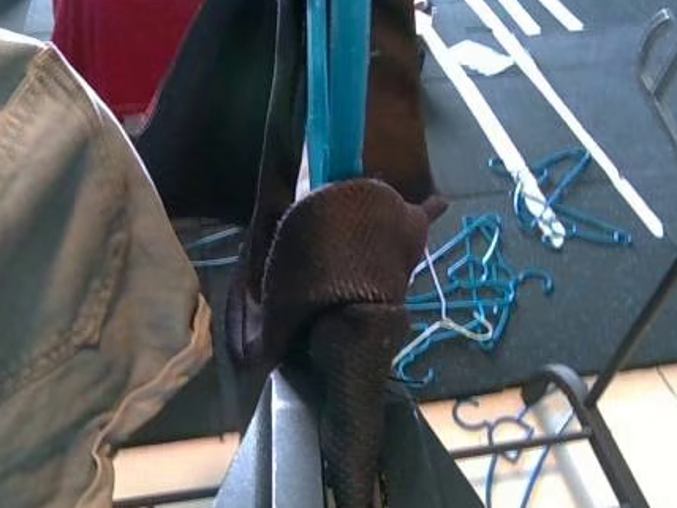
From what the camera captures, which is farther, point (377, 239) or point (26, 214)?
point (26, 214)

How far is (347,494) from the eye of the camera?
0.070 m

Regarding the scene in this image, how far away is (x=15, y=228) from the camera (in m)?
0.277

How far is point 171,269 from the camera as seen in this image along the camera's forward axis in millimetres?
353

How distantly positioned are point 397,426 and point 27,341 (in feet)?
0.932

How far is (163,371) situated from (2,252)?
125mm

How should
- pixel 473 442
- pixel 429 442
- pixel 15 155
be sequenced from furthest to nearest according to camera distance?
1. pixel 473 442
2. pixel 15 155
3. pixel 429 442

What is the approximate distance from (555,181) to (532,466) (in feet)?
2.066

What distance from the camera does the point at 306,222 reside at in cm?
8.4

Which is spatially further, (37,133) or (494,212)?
(494,212)

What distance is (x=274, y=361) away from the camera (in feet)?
0.288

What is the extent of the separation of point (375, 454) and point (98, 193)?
0.272 meters

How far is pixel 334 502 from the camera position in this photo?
0.070 meters

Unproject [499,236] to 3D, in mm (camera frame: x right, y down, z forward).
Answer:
(297, -31, 1232)

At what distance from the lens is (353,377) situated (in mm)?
78

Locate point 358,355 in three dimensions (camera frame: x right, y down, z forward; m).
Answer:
(0.002, 0.012, 0.079)

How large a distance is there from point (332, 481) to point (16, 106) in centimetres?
26.4

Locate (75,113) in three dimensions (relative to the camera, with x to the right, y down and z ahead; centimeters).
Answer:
(-12.2, -6.6, 29.1)

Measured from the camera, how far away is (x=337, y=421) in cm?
7.6

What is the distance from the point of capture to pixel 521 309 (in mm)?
1121

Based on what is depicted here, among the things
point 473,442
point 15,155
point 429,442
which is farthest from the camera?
point 473,442

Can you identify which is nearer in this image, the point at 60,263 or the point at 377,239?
the point at 377,239

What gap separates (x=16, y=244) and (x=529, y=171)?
121.5 centimetres
